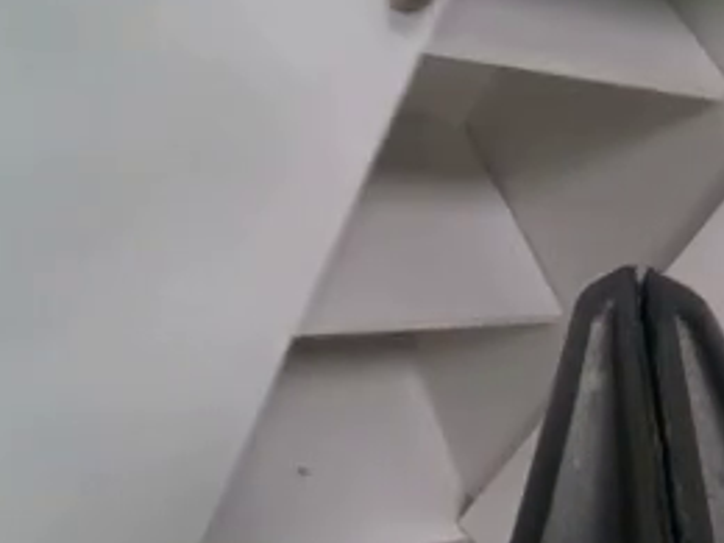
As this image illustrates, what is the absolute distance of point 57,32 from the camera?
0.858ft

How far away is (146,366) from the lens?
1.214 feet

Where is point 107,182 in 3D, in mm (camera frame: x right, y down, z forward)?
(-75, -26, 301)

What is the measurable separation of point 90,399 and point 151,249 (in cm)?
7.6

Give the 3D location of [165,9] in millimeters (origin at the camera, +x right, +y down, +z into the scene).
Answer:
(-51, -71, 270)

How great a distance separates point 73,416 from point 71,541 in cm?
9.2

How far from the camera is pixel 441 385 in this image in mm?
665

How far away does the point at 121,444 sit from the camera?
1.306 ft

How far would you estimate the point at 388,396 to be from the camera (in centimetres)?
67.1

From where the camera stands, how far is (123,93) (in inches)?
11.12

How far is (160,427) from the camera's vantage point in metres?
0.401

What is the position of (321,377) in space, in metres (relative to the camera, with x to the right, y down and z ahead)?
(-0.026, 0.076, 0.660)

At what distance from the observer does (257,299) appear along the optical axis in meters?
0.369

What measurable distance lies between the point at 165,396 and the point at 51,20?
17.4cm

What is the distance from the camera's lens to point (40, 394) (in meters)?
0.357
